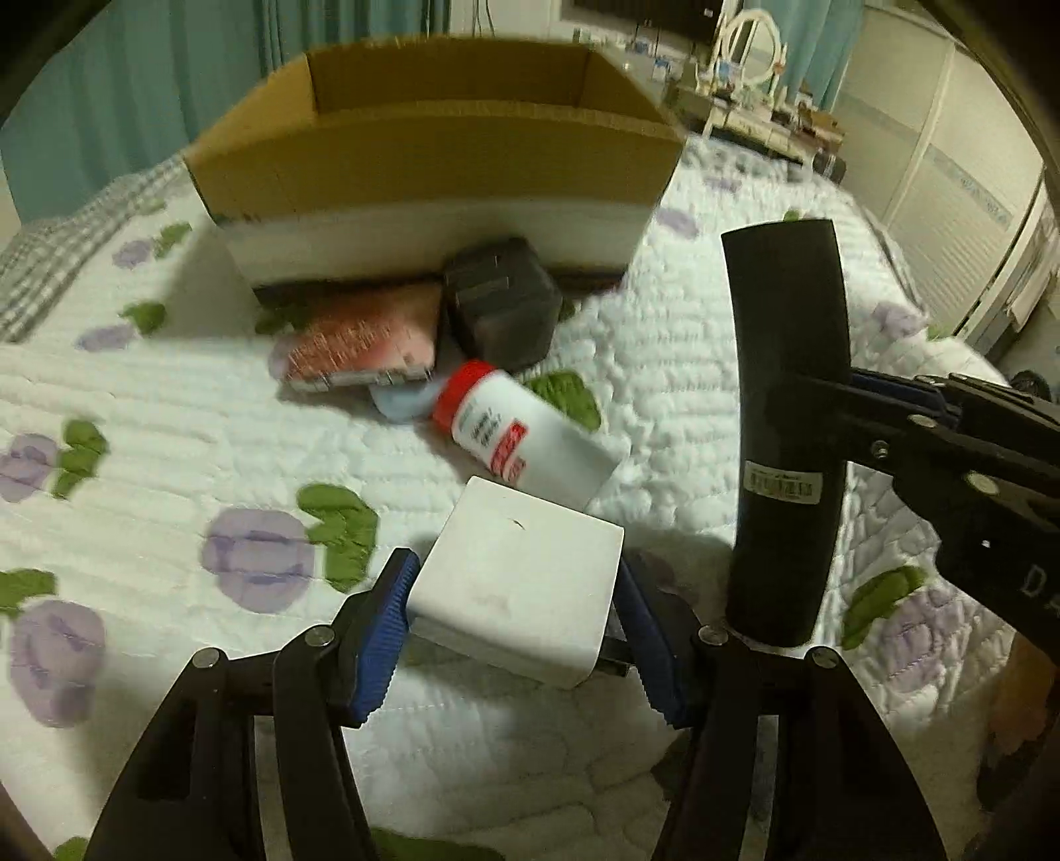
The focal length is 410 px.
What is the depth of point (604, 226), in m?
0.176
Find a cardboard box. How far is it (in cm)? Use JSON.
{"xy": [370, 159], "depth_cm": 12.5}
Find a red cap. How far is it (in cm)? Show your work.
Location: (465, 378)
Endpoints: (437, 423), (482, 361)
Size in pixels = sqrt((482 - 437)**2 + (423 - 361)**2) = 77 px
True size ~ 3.3 cm
Depth = focal length * true size / size in pixels = 410 * 3.3 / 77 = 17.6 cm
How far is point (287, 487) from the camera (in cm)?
14.5
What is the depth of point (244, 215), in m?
0.131
